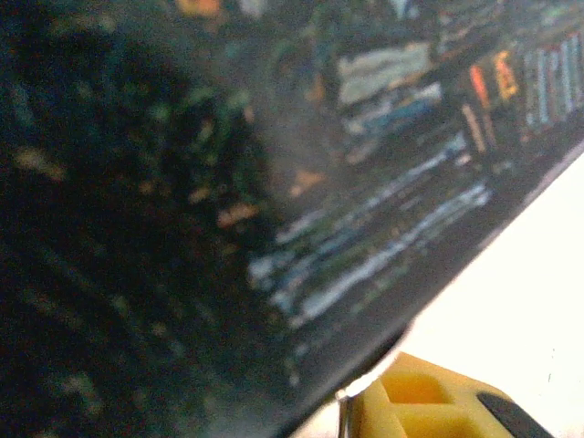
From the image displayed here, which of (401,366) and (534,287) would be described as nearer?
(401,366)

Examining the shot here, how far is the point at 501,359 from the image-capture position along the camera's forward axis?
184 millimetres

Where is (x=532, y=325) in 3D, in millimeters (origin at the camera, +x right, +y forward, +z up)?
(139, 200, -58)

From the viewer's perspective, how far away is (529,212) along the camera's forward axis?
0.204 metres

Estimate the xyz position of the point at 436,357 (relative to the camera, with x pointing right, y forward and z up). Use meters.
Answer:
(0.067, 0.158, -0.060)

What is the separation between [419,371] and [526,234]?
6.76 inches

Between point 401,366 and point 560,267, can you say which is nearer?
point 401,366

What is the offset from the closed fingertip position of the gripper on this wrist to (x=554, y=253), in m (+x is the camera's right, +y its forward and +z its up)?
(0.163, 0.123, 0.015)

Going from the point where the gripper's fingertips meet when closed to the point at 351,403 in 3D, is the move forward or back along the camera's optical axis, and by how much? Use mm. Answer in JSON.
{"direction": "back", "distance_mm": 27}

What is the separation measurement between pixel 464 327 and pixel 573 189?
14.1cm

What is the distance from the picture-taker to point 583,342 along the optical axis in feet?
0.760

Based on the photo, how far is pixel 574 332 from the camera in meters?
0.226

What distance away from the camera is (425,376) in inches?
2.76

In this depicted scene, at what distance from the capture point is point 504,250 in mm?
188

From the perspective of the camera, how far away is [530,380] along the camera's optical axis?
0.198m

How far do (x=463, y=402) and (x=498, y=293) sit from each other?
0.148 m

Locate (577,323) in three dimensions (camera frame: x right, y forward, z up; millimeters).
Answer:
(187, 228, -65)

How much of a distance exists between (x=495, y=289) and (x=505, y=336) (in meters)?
0.026

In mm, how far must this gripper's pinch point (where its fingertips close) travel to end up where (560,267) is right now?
212

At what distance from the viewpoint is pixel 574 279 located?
22.9 cm

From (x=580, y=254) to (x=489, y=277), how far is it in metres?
0.107

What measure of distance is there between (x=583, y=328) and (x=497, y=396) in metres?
0.234

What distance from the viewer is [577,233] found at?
234mm
